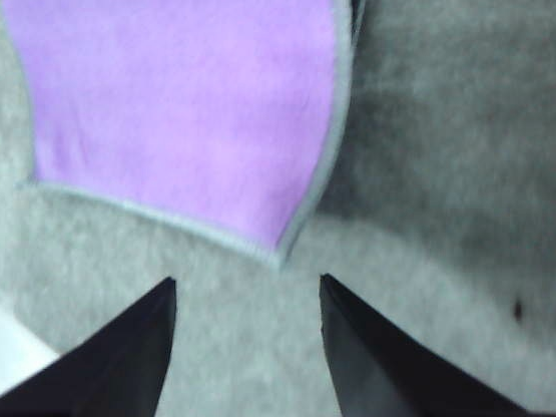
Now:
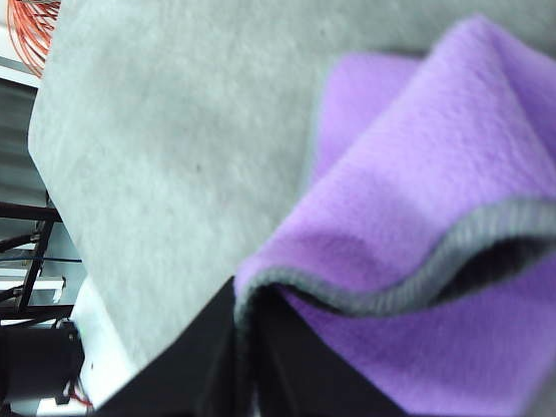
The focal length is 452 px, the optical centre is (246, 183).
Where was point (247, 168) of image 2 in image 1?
[11, 102]
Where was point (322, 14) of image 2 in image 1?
out of view
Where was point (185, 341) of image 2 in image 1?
on the gripper
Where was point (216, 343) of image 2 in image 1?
on the gripper
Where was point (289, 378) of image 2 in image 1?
on the gripper
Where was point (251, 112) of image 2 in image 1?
[1, 61]
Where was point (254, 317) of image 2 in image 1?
on the gripper
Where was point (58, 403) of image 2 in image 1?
out of view
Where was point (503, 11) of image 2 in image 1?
out of view
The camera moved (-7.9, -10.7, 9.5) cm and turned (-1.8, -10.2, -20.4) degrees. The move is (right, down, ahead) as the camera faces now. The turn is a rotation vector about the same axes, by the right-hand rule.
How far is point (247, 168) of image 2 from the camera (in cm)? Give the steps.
Same point in image 1: (11, 102)
Lens distortion: small
Without the rotation = (11, 102) rotated by (1.8, 10.2, 20.4) degrees = (144, 34)
Shift in y = 34 - 168 = -134 px
Pixels from centre = 34 - 183 = -149 px
Depth = (focal length * move down - pixels from centre * move ahead) / shift = (452 * (-10.7) - (-149) * 9.5) / (-134) = (-4836.4 - (-1415.5)) / (-134) = -3420.9 / (-134) = 25.5 cm
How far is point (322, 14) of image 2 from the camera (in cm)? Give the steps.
Same point in image 1: out of view, so can't triangulate
Depth by eye ≈ 23.2 cm
